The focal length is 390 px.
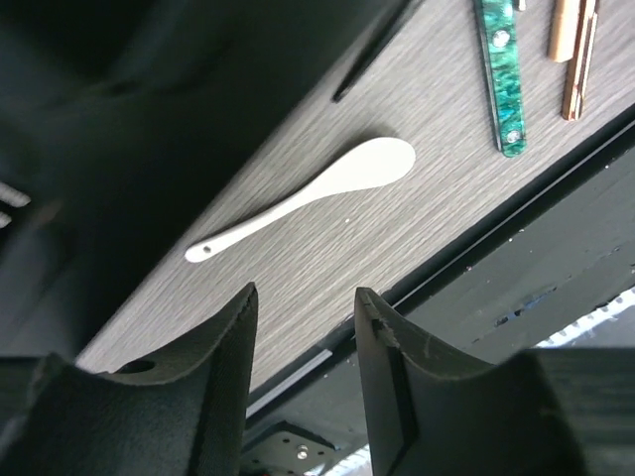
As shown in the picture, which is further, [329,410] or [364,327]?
[329,410]

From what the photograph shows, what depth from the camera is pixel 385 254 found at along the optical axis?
0.227m

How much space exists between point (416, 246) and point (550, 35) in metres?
0.118

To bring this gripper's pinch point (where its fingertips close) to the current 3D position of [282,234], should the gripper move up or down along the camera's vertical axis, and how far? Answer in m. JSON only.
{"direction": "up", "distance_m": 0.021}

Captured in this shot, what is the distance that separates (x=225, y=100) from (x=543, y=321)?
259mm

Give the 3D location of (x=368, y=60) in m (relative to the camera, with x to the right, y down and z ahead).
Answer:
(0.021, -0.074, 0.160)

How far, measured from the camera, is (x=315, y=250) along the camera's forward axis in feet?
0.719

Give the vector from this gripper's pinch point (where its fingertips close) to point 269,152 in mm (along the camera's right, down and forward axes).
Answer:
(-20, -59, 33)

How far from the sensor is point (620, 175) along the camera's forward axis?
211mm

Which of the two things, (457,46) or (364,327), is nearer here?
(364,327)

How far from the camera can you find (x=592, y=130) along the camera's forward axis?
0.640 feet

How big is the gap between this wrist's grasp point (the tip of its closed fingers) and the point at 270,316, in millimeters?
105

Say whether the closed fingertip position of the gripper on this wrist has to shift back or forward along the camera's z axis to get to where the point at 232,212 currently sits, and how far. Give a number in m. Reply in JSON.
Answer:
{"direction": "forward", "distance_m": 0.050}

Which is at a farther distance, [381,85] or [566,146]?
[566,146]

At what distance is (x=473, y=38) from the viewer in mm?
163

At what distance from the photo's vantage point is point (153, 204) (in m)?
0.191

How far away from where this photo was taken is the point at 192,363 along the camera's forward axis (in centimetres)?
7.3

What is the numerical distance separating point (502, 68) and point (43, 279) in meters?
0.250

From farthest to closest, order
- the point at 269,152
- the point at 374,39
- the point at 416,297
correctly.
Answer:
1. the point at 416,297
2. the point at 269,152
3. the point at 374,39

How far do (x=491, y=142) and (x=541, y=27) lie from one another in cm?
5.2

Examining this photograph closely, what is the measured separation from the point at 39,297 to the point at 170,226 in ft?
0.298

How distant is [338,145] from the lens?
18.4 centimetres

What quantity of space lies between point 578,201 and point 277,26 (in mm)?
188

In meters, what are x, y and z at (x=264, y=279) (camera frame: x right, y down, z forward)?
(-0.031, 0.023, 0.227)

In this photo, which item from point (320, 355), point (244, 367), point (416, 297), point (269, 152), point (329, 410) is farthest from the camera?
point (329, 410)

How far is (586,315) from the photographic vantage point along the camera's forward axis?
28.0cm

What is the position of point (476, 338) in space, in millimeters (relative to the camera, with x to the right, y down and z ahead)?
(114, 71, 280)
